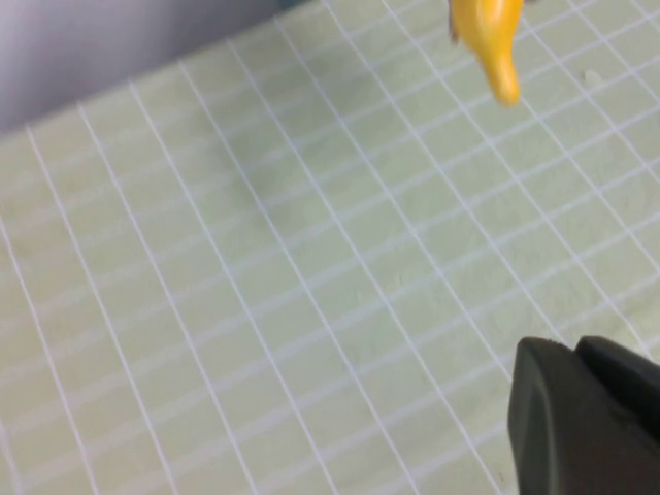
Question: How far is point x=394, y=205 away from point x=613, y=61?
a) 24.1 cm
b) 34.4 cm
Answer: a)

Question: How far is point x=58, y=272 away from point x=355, y=150?
a) 26.5 cm
b) 55.3 cm
Answer: a)

Question: How far is point x=279, y=48 away from point x=525, y=34?
a) 14.2 cm
b) 35.3 cm
c) 22.4 cm
Answer: c)

Question: Which one is more distant from the lens: point x=394, y=205 or point x=369, y=22?
a) point x=394, y=205
b) point x=369, y=22
Answer: b)

